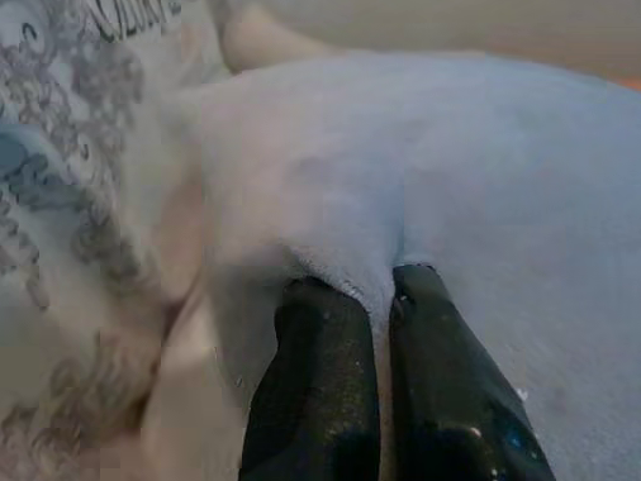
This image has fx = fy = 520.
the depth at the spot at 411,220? 10.4 centimetres
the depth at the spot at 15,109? 31.7 centimetres
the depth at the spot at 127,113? 52.1 centimetres
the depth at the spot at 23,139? 29.9 centimetres
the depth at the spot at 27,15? 36.0 centimetres
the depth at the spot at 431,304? 7.6 centimetres
